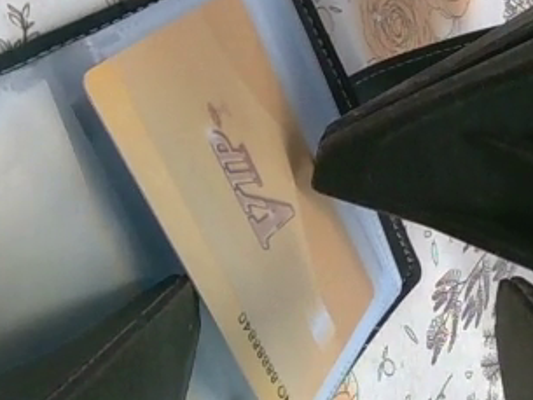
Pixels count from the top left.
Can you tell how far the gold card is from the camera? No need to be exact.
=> 151 millimeters
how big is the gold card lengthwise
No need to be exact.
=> 84 millimeters
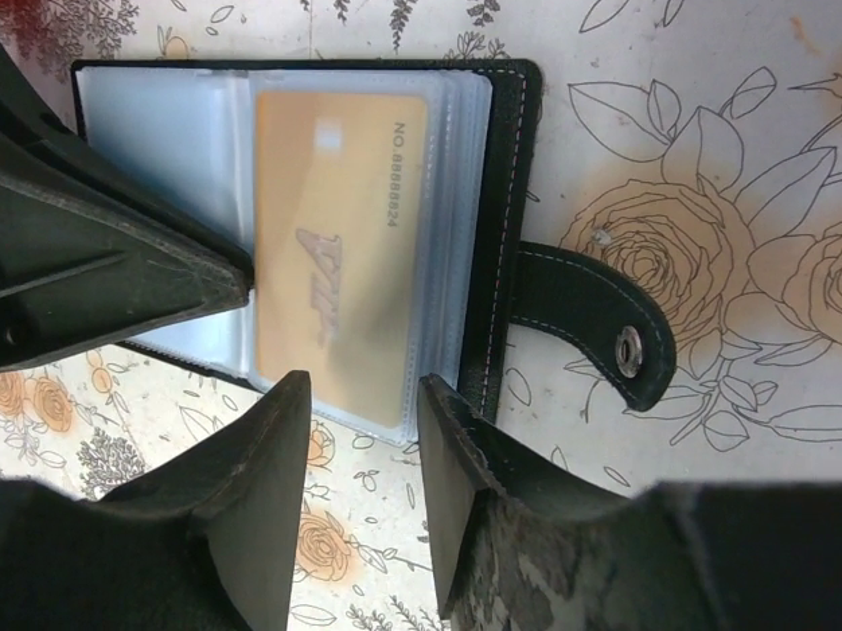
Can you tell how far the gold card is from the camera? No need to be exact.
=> 149 millimeters
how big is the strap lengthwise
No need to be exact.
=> 43 millimeters
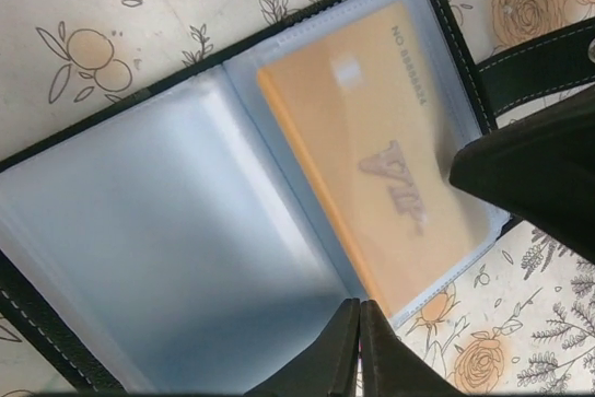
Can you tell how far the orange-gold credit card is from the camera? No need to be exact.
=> 138 millimeters
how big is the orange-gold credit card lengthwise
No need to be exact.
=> 83 millimeters
